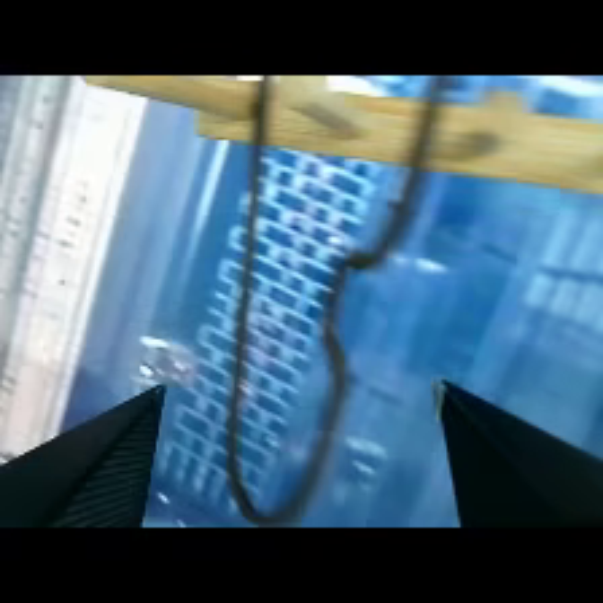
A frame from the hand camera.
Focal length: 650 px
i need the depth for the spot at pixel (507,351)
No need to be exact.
approx. 219 mm
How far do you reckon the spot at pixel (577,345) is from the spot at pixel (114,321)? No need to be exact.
approx. 172 mm
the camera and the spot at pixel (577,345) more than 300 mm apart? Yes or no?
no
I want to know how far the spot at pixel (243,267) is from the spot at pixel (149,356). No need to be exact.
approx. 55 mm
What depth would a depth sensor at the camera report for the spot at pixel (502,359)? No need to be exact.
approx. 220 mm
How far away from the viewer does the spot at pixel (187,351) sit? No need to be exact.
approx. 254 mm
